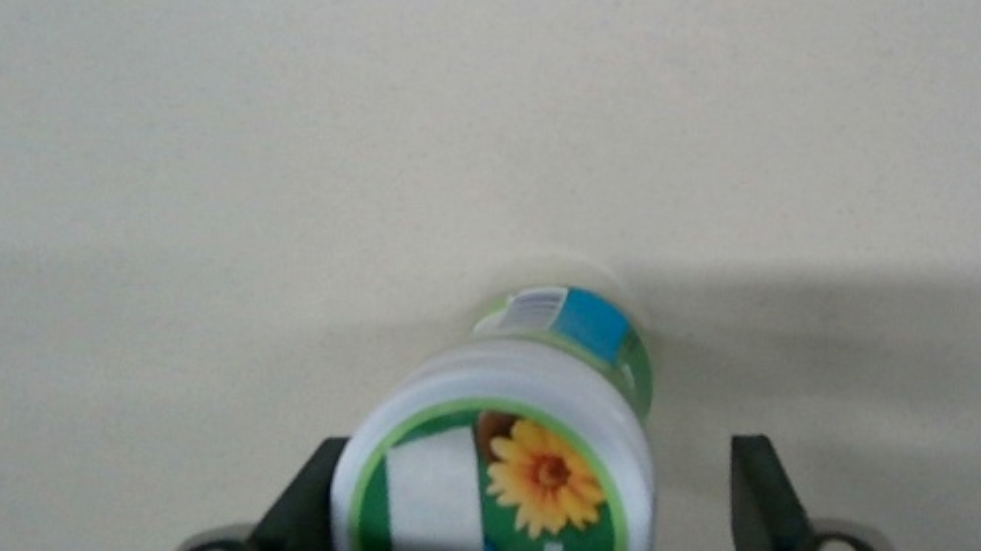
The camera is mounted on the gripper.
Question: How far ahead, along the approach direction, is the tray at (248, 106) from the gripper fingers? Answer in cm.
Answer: I'd say 6.9 cm.

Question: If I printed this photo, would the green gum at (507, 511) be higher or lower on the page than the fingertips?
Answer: The green gum at (507, 511) is lower in the photo.

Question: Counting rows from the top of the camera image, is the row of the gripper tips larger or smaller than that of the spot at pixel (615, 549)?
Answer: The row number is smaller for the gripper tips.

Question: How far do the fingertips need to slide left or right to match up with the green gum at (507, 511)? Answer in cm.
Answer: 0.4 cm left or so.

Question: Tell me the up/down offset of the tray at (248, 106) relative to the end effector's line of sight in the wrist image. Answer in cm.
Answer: 6.8 cm up in the wrist view.

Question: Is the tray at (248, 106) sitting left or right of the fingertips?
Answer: My answer: left.

